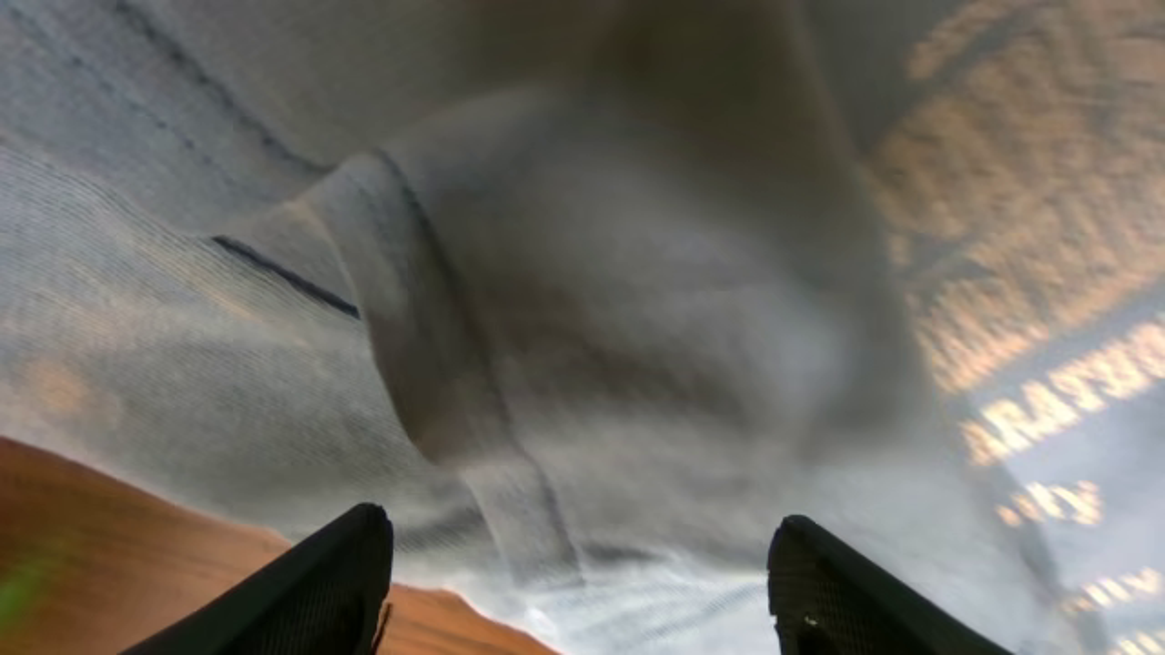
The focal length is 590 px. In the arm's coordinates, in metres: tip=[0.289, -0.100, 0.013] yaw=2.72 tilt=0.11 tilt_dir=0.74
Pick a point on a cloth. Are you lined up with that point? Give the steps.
Cloth: at (652, 251)
Spot straight below the gripper: (585, 447)
Error right in the picture ≈ 0.010 m
Error up in the picture ≈ 0.041 m
Picture right, in the arm's axes = (cos(yaw), sin(yaw)) = (cos(2.72), sin(2.72)) = (-0.912, 0.409)
Picture up, in the arm's axes = (-sin(yaw), cos(yaw)) = (-0.409, -0.912)
Move = error right × picture right + error up × picture up = 0.010 × (-0.912, 0.409) + 0.041 × (-0.409, -0.912) = (-0.026, -0.033) m
Goal = tip + move = (0.289, -0.100) + (-0.026, -0.033) = (0.263, -0.133) m
Distance to move = √((-0.026)² + (-0.033)²) = 0.042 m
Lined up (within 0.02 m)? 0.042 ≥ 0.02, so no
